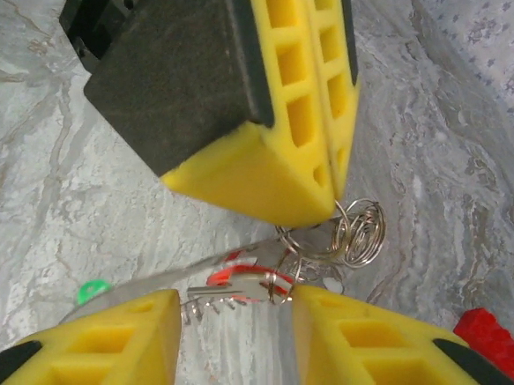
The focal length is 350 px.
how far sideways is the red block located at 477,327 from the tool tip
Right: 0.216 m
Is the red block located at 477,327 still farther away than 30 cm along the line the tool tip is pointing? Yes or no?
No
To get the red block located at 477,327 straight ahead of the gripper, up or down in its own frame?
Down
